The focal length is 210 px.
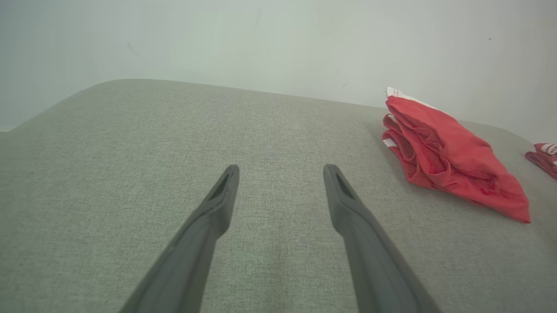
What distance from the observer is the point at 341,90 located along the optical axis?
24.99 inches

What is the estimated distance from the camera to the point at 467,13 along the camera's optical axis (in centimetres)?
52.7

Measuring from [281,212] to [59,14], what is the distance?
2.396ft

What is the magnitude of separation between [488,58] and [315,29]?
539 millimetres

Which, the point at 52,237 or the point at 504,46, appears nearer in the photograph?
the point at 52,237

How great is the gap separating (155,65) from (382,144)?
1.967ft

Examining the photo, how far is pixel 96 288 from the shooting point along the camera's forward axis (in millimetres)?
135

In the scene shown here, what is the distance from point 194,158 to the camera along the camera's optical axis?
0.233 meters

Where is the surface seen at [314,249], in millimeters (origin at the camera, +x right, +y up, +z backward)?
(30, -72, -179)

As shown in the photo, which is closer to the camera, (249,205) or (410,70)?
(249,205)

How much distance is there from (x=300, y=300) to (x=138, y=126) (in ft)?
0.903

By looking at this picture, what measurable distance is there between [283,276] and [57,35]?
77.8cm

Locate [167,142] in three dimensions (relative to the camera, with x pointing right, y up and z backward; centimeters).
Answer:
(-13.3, 2.8, -24.8)

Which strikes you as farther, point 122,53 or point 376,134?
point 122,53

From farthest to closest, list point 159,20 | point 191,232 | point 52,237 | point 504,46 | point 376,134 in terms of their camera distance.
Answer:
point 504,46
point 159,20
point 376,134
point 52,237
point 191,232

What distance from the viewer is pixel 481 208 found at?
0.790 ft

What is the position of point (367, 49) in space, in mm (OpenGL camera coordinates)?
(242, 323, -571)

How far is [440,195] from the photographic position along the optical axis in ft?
0.808

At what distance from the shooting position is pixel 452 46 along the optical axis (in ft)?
1.883

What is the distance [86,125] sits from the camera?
26.1 centimetres

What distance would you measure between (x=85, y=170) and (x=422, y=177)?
1.179ft

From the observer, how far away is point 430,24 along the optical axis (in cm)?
54.1

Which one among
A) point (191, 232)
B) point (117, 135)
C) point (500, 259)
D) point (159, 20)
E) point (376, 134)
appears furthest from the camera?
point (159, 20)
